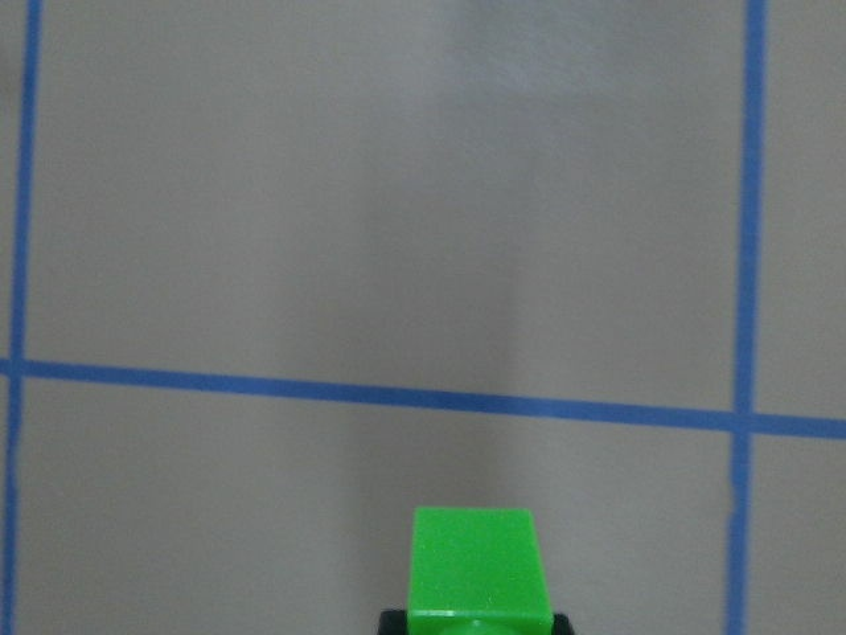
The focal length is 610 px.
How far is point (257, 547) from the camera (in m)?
0.337
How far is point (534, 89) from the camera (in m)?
0.318
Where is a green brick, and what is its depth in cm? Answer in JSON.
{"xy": [477, 569], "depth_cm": 13.9}
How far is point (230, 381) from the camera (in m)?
0.340
